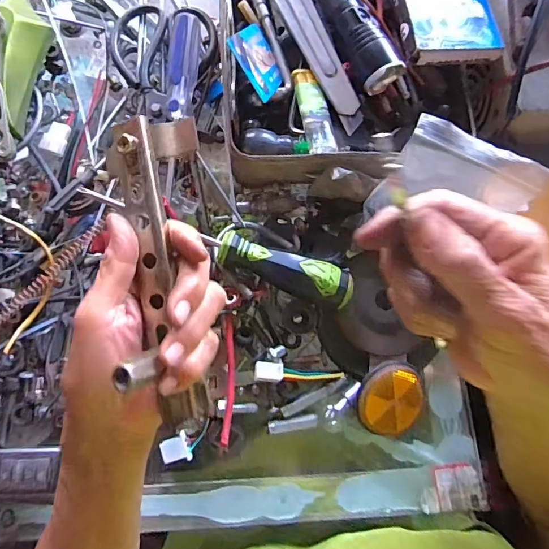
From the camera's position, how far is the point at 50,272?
33.5 cm

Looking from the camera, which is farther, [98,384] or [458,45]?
[458,45]

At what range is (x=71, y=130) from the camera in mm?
367

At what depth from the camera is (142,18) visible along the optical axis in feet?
1.242

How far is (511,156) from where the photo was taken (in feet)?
0.992

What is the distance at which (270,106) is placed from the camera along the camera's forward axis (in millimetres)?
381

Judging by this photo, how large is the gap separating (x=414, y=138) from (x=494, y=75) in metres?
0.141

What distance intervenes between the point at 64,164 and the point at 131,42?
0.456ft

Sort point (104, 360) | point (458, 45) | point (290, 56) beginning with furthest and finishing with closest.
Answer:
point (290, 56) > point (458, 45) > point (104, 360)

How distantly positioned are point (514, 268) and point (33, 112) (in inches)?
14.90

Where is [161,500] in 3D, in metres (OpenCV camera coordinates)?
(-0.090, 0.170, 0.364)

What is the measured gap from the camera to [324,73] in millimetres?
342

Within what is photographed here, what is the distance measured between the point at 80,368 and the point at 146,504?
173mm

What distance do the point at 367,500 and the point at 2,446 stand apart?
0.926 ft

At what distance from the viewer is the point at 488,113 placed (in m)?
0.379

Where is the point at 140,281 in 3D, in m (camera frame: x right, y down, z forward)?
(-0.082, 0.003, 0.260)

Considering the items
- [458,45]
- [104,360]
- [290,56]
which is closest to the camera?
[104,360]

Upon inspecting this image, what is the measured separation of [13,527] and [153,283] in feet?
0.759

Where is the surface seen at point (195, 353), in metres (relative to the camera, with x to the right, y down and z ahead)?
(-0.045, 0.042, 0.249)

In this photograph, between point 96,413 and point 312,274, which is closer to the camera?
point 96,413

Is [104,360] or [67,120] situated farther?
[67,120]

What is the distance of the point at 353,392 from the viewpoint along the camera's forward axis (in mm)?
358

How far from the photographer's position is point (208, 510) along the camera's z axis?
0.368 metres
